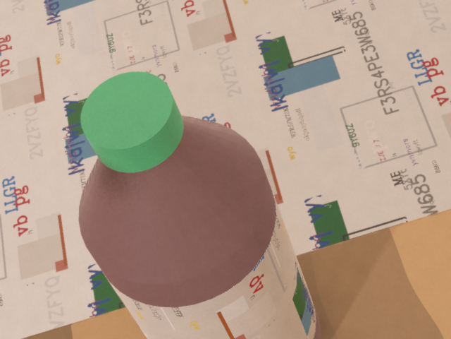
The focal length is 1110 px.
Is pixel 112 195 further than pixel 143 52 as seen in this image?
No

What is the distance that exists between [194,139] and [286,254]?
70 millimetres

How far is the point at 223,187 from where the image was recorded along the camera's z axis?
14.36 inches

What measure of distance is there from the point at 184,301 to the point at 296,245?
1060 millimetres

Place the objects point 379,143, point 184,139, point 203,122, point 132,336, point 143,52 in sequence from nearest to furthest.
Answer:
1. point 184,139
2. point 203,122
3. point 132,336
4. point 379,143
5. point 143,52

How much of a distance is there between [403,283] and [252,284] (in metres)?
0.114

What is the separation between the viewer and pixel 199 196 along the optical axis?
359 millimetres

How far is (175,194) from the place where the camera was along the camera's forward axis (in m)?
0.356

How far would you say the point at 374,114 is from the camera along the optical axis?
1517 millimetres

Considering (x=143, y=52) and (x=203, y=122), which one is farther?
(x=143, y=52)

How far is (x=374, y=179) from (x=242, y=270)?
1098 mm

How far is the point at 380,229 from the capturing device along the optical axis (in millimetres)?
1416

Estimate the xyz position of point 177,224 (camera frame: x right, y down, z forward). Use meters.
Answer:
(-0.016, 0.018, 0.359)

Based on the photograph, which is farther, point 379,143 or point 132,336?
point 379,143

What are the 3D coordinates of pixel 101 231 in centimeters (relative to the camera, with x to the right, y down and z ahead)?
(-4.2, 2.1, 37.2)

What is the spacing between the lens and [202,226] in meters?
0.362

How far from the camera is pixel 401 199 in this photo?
1433 millimetres

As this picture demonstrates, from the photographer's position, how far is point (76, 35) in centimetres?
173.4

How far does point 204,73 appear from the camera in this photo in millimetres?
1630

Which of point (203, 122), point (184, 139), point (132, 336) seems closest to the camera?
point (184, 139)

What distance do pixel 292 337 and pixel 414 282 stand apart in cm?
7.3

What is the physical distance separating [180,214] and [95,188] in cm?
3.2

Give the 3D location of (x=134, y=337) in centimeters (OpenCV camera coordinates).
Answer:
(-4.1, 7.5, 49.6)
